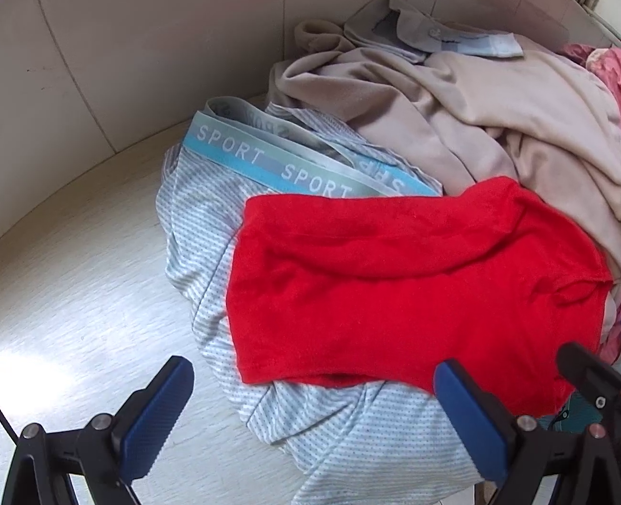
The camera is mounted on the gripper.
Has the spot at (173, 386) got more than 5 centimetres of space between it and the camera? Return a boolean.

true

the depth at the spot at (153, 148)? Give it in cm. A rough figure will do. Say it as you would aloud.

twenty-six centimetres

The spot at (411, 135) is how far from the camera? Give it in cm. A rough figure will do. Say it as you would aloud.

twenty-three centimetres

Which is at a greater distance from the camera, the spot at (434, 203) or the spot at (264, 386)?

the spot at (434, 203)

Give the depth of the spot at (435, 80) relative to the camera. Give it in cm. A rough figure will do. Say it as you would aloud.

twenty-three centimetres

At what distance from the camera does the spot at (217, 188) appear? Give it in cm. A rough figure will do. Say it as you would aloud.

twenty-three centimetres

